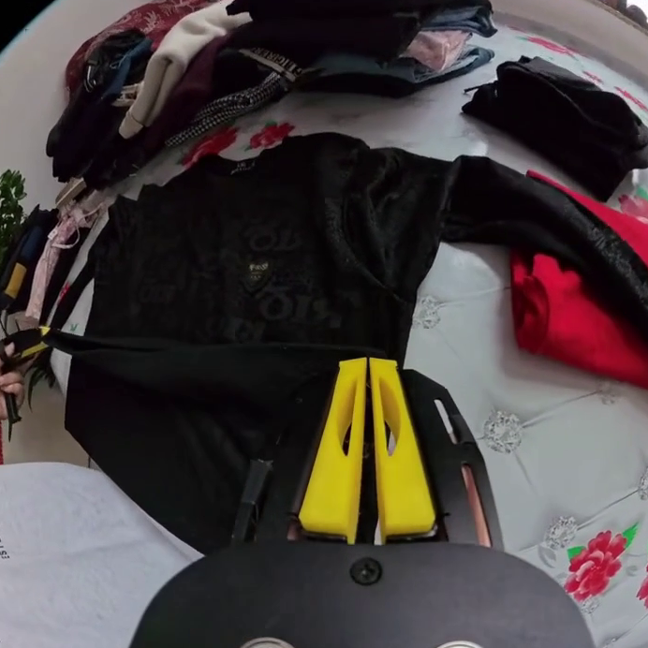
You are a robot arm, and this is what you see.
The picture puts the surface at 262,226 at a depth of 29.9 cm.
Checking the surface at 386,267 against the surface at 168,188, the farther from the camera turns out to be the surface at 168,188.
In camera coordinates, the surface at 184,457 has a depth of 23.5 cm.
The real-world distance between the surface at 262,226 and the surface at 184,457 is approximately 26.8 cm.
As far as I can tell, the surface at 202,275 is 30.6 cm from the camera.
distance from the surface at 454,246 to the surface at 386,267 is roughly 7.4 cm
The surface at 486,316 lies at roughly 19.5 cm from the camera.
